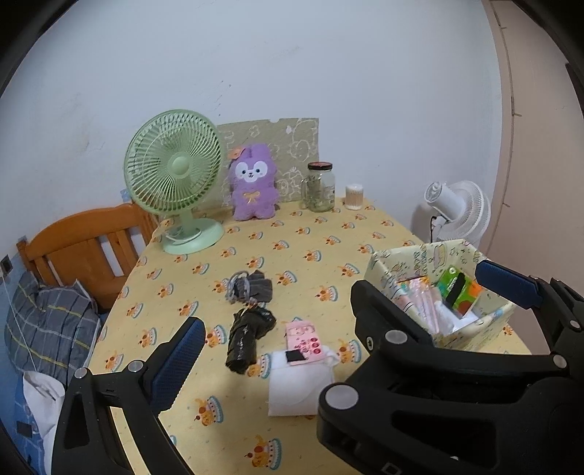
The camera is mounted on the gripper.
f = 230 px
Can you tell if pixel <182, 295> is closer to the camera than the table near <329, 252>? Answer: yes
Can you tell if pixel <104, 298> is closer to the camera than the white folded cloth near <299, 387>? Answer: no
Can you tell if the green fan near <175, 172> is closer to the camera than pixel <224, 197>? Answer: yes
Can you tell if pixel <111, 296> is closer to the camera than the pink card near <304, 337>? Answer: no
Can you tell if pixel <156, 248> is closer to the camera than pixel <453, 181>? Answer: yes
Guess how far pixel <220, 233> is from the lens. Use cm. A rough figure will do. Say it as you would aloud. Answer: fifty-six centimetres
